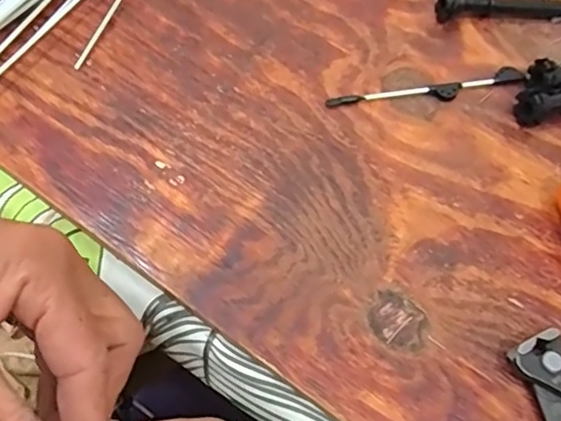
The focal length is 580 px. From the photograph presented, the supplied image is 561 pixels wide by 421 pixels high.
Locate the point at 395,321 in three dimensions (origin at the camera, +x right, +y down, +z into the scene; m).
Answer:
(0.059, 0.057, 0.297)

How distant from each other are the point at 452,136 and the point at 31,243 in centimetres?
24.0

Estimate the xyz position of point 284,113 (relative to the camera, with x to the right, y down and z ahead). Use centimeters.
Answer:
(0.2, -5.7, 34.3)

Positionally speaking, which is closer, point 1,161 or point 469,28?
point 1,161

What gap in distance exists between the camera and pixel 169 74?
0.35 metres

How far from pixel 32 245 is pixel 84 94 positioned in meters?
0.16

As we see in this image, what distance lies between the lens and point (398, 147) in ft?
1.11

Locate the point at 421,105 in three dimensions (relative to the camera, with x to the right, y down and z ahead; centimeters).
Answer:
(8.3, -6.2, 35.0)

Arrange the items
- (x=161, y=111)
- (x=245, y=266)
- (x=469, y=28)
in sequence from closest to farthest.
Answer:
(x=245, y=266) < (x=161, y=111) < (x=469, y=28)

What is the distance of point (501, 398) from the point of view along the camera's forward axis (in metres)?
0.28

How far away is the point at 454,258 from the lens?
1.023 ft

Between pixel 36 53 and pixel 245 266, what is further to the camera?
pixel 36 53

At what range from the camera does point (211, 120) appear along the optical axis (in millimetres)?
338

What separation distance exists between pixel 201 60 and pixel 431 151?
147mm

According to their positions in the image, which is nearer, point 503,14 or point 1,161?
point 1,161

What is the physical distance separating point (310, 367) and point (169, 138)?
0.488ft

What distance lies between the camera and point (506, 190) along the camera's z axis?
0.33 meters

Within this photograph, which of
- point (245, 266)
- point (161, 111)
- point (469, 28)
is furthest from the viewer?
point (469, 28)

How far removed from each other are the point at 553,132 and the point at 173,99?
0.22 m

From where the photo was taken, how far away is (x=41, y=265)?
19.9cm

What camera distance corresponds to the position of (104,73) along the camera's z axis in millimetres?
347

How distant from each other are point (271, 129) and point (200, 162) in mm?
46

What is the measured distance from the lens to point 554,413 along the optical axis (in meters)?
0.28
